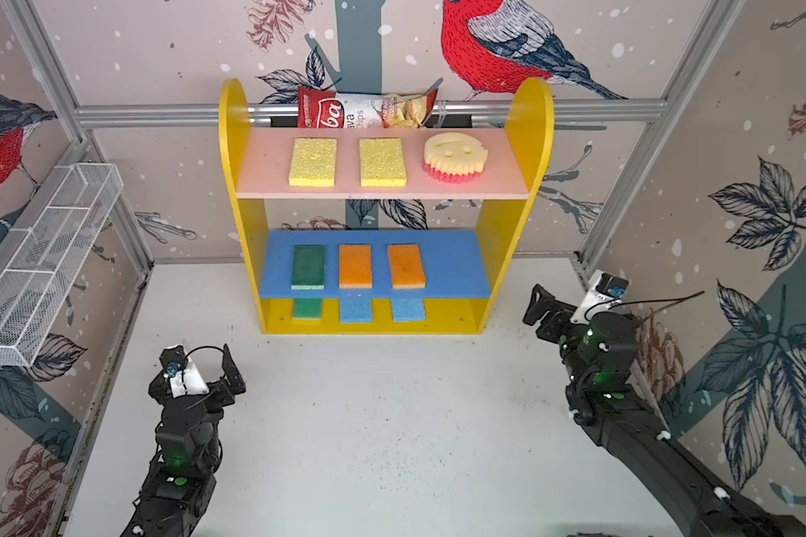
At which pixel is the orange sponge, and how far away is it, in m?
(407, 269), 0.998 m
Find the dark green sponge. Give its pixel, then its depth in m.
(307, 261), 1.005 m
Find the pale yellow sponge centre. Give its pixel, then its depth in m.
(355, 259), 1.015 m
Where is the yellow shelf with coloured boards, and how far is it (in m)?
(347, 251), 1.025 m
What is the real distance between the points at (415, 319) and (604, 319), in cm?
48.3
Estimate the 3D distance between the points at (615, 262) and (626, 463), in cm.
84.3
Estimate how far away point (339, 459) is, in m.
0.90
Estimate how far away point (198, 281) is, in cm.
122.4
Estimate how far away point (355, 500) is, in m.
0.84
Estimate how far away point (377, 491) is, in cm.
85.4
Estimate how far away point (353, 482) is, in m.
0.86
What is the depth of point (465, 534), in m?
0.81
